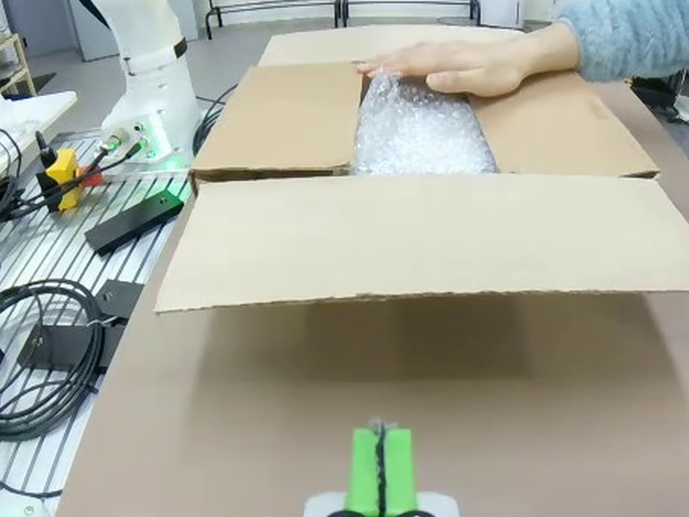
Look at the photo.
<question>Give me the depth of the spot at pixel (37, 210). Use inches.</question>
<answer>Roughly 31.0 in.</answer>
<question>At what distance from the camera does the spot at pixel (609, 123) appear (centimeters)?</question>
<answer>Roughly 43.2 cm.</answer>
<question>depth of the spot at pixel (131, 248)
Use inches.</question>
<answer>Close to 29.3 in.</answer>
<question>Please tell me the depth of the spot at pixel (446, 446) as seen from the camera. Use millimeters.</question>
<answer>Roughly 322 mm.</answer>
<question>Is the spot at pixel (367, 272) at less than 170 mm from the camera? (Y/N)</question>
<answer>N.</answer>
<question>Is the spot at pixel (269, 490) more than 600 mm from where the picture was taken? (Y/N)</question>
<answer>N.</answer>
